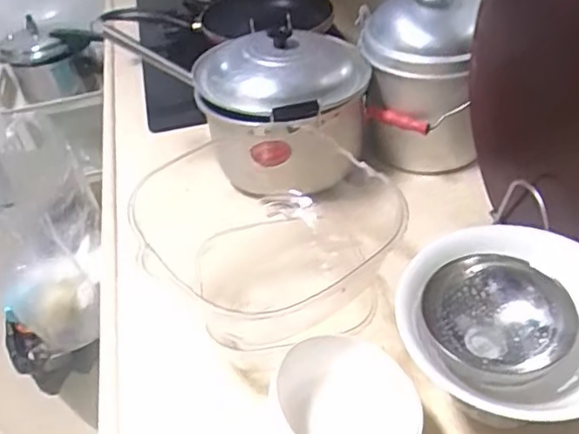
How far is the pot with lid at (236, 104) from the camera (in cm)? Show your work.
Endpoints: (112, 42), (351, 44)
Real span ≈ 34.3 cm
Apparent span = sqrt((351 - 112)^2 + (44 - 42)^2) = 239 px
Focal length ≈ 590 px
Depth = focal length * real span / apparent span = 590 * 34.3 / 239 = 84.7 cm
